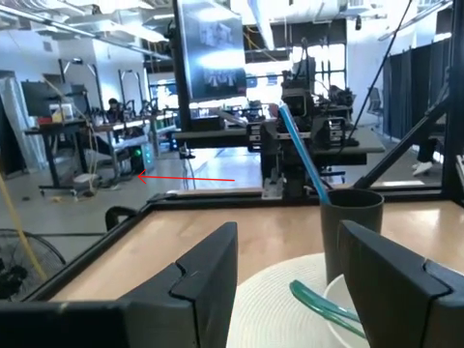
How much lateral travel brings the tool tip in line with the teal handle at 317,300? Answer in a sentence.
The lateral shift required before the jaws line up with the teal handle at 317,300 is 4.4 centimetres right.
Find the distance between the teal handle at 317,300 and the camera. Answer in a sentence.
The teal handle at 317,300 appears at a camera distance of 27.9 centimetres.
